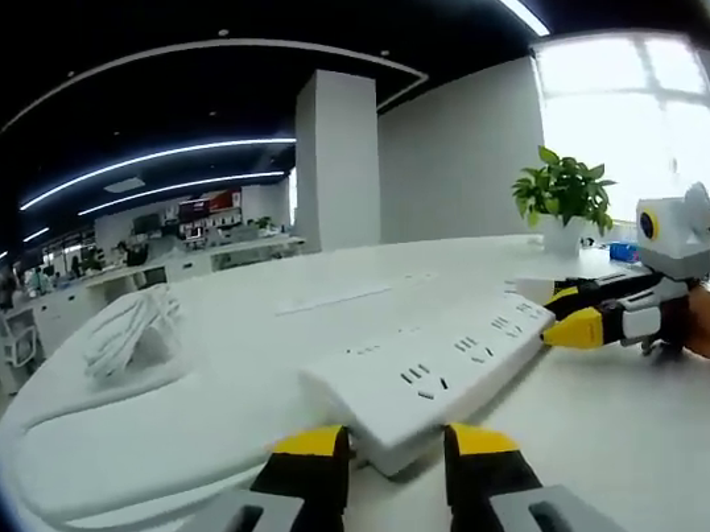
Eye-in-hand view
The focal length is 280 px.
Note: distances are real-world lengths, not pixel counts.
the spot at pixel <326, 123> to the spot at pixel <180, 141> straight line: 111.8 inches
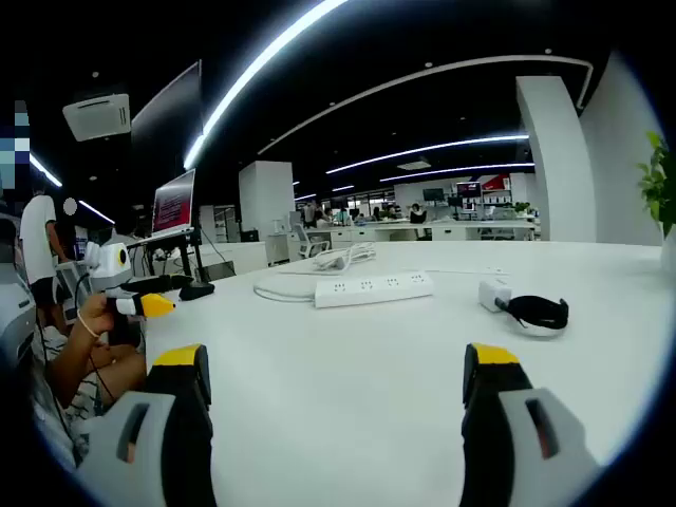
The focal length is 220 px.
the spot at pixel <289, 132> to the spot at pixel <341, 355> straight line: 166.5 inches
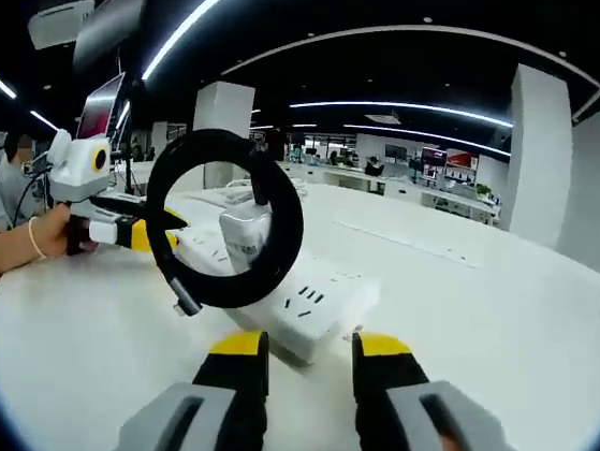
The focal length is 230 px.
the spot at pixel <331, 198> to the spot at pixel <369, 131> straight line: 199.5 inches
